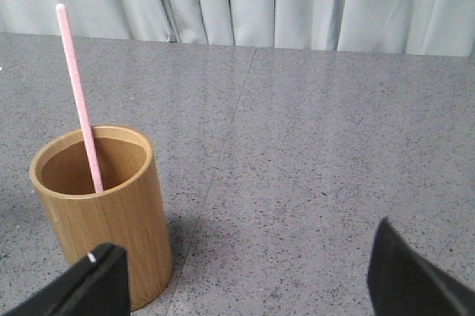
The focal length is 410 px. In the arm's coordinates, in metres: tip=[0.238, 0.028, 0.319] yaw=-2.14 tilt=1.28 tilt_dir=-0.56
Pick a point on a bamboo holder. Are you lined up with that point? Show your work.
Bamboo holder: at (115, 217)
Spot straight below the gripper: below the picture
Offset right in the picture ≈ -0.090 m
Offset up in the picture ≈ 0.122 m
Picture right, in the arm's axes = (cos(yaw), sin(yaw)) = (cos(-2.14), sin(-2.14)) = (-0.539, -0.842)
Picture up, in the arm's axes = (-sin(yaw), cos(yaw)) = (0.842, -0.539)
Move = offset right × picture right + offset up × picture up = -0.090 × (-0.539, -0.842) + 0.122 × (0.842, -0.539) = (0.151, 0.010) m
New position = tip + move = (0.238, 0.028) + (0.151, 0.010) = (0.389, 0.038) m
Length of the move = √(0.151² + 0.010²) = 0.151 m
Lined up (within 0.02 m)? 0.151 ≥ 0.02, so no
